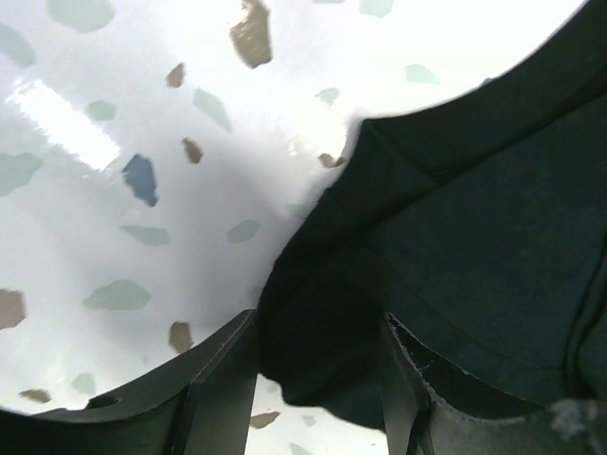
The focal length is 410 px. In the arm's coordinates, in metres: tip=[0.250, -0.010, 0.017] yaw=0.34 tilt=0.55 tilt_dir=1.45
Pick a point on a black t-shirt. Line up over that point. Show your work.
Black t-shirt: pixel (496, 216)
Going straight down, the gripper lands at: (314, 313)
Gap right in the picture ≈ 0.071 m
Gap up in the picture ≈ 0.034 m
Picture right, in the arm's axes = (cos(yaw), sin(yaw)) = (cos(0.34), sin(0.34)) = (0.943, 0.333)
Picture up, in the arm's axes = (-sin(yaw), cos(yaw)) = (-0.333, 0.943)
Move = gap right × picture right + gap up × picture up = 0.071 × (0.943, 0.333) + 0.034 × (-0.333, 0.943) = (0.056, 0.056) m
Target = tip + move = (0.250, -0.010) + (0.056, 0.056) = (0.306, 0.046) m
Distance to move = √(0.056² + 0.056²) = 0.079 m
Lined up to begin with (within 0.02 m)? 0.079 ≥ 0.02, so no
